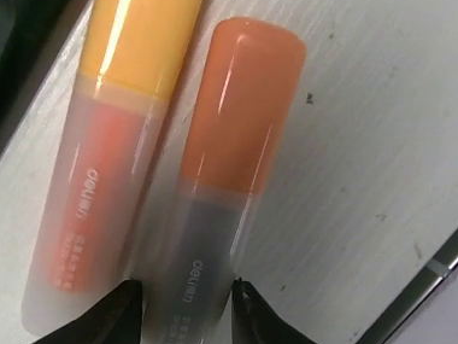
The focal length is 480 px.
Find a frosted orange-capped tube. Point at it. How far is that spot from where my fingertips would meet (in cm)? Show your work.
Where the fingertips would meet: pixel (184, 290), depth ≈ 14.9 cm
Frosted orange-capped tube: pixel (254, 63), depth ≈ 11.5 cm
Forward = object depth - fingertip depth = 11.5 - 14.9 = -3.4 cm
Right of the fingertips ≈ 1.8 cm
Down from the fingertips ≈ -5.9 cm
Total distance = √(forward² + right² + down²) = √((-3.4)² + 1.8² + (-5.9)²) = 7.0 cm
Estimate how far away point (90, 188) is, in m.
0.124
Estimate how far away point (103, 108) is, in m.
0.116
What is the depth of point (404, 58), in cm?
13.2
